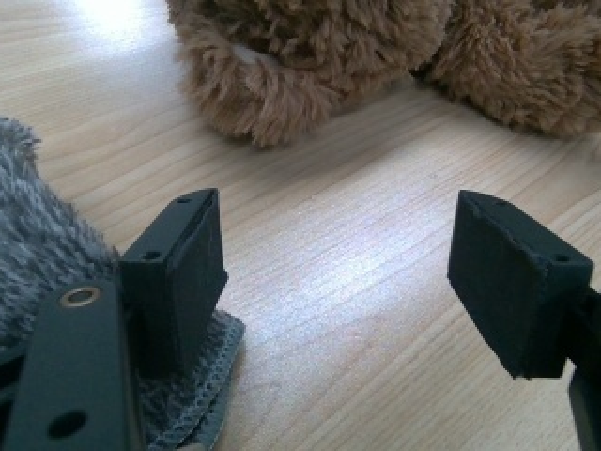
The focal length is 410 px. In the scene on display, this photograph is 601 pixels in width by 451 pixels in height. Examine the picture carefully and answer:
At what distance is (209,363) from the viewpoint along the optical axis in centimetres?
12.0

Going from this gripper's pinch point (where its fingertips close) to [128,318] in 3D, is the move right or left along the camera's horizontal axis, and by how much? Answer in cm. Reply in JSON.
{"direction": "left", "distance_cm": 3.8}

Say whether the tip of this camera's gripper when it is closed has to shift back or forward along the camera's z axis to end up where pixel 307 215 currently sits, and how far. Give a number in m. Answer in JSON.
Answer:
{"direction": "forward", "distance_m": 0.053}

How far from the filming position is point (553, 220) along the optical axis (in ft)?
0.555

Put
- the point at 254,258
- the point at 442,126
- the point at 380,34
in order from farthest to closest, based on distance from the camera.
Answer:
the point at 442,126 > the point at 380,34 > the point at 254,258

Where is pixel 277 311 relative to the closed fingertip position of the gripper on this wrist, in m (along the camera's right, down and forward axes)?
(-0.016, 0.033, 0.030)

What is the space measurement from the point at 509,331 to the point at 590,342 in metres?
0.015

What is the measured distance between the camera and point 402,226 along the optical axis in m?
0.161

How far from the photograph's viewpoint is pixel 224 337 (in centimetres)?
12.4

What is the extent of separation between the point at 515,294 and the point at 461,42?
0.523ft

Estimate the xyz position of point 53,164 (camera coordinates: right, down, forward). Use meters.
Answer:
(-0.099, -0.024, 0.165)

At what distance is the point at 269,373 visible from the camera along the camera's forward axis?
126mm

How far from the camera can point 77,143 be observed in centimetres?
17.2

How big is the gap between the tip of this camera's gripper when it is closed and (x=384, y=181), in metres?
0.074

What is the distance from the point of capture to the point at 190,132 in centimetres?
18.1

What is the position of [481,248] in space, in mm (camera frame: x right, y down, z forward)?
(41, 5, 91)

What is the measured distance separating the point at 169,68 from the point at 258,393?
162 millimetres

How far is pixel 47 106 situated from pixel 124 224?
3.07 inches

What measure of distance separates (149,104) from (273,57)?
0.209 ft

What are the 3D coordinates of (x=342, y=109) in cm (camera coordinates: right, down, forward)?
(2.1, -5.6, 19.8)

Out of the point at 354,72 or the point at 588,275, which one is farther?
the point at 354,72

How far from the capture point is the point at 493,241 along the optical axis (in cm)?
8.6

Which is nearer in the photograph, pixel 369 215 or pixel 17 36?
pixel 369 215

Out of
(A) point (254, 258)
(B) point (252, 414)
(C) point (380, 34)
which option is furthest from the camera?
(C) point (380, 34)

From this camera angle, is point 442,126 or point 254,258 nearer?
point 254,258

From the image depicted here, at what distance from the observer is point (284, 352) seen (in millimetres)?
130

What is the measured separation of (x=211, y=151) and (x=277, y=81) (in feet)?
0.133
